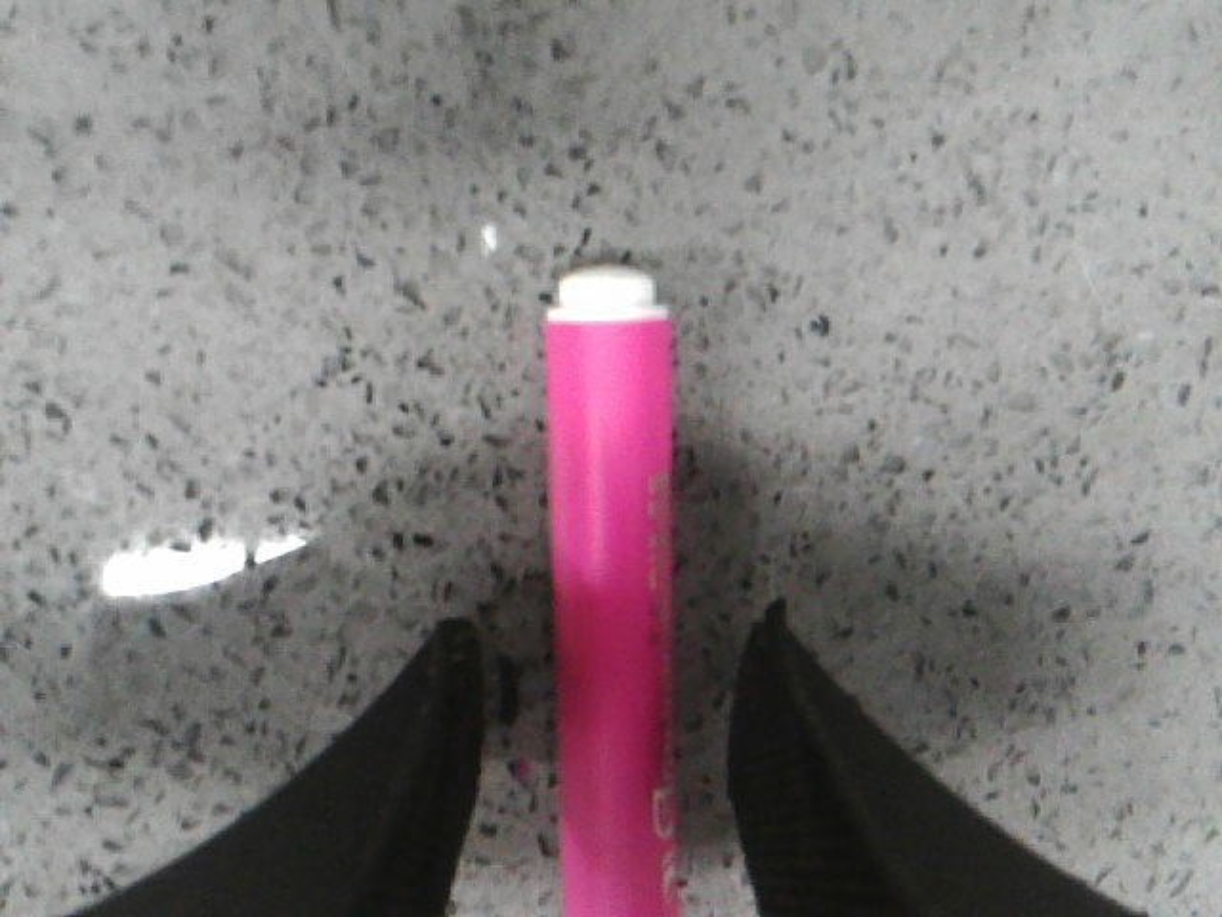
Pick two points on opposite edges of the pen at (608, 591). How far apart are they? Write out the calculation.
Real size ≈ 1.5 cm
Edges: (554, 592), (670, 591)
Apparent size = √((670 − 554)² + (592 − 591)²) = 116 px
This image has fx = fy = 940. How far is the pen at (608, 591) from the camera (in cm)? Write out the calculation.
Distance from the camera = focal length × real size ÷ apparent size = 940 × 1.5 ÷ 116 = 12.2 cm
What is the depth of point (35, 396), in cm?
11.6
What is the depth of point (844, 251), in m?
0.127
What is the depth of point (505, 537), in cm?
12.5
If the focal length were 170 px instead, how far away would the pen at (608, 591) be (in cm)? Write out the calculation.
Distance from the camera = focal length × real size ÷ apparent size = 170 × 1.5 ÷ 116 = 2.2 cm
